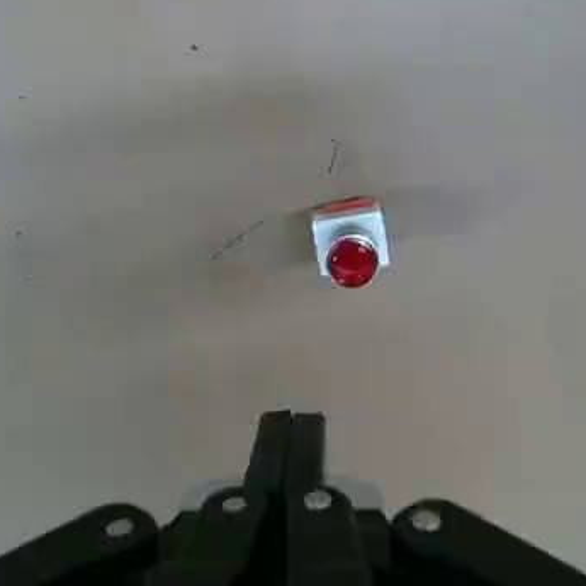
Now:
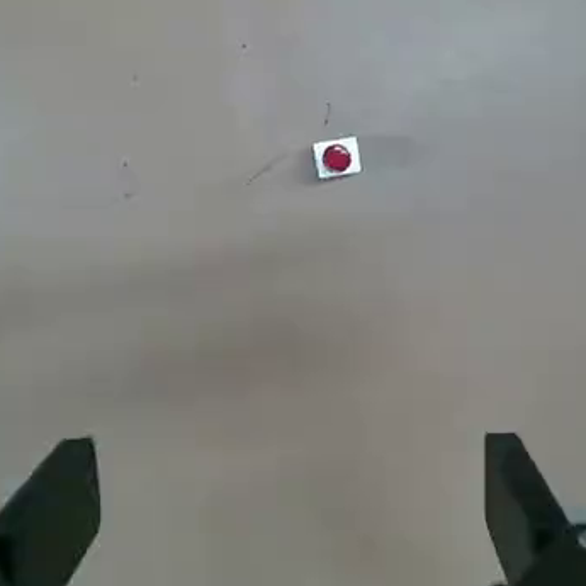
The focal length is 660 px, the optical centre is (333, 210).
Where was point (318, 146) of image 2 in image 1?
[319, 230]
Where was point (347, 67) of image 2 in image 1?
[365, 81]
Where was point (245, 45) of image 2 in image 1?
[195, 47]
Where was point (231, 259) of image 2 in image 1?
[192, 373]
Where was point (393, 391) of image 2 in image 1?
hidden
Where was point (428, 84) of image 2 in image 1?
[499, 108]
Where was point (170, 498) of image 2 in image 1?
out of view
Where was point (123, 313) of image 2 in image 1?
[37, 447]
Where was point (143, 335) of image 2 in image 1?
[70, 475]
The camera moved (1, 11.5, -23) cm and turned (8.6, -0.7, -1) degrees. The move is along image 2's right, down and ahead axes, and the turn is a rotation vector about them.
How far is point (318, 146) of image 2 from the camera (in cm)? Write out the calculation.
In image 1: (319, 230)
Lens distortion: small
With the camera's turn undone = (319, 230) rotated by (-8.6, 0.7, 1) degrees = (326, 330)
Disparity in y = 330 - 146 = 184 px
Pixels from centre = 330 - 210 = 120 px
Depth = (focal length * move down - pixels from centre * move ahead) / disparity = (660 * 11.5 - 120 * (-23)) / 184 = (7590 - (-2760)) / 184 = 10350 / 184 = 56.2 cm
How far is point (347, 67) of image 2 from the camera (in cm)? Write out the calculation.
In image 1: (365, 81)
Lens distortion: small
With the camera's turn undone = (365, 81) rotated by (-8.6, 0.7, 1) degrees = (374, 182)
Disparity in y = 182 - 67 = 115 px
Pixels from centre = 182 - 210 = -28 px
Depth = (focal length * move down - pixels from centre * move ahead) / disparity = (660 * 11.5 - (-28) * (-23)) / 115 = (7590 - 644) / 115 = 6946 / 115 = 60.4 cm
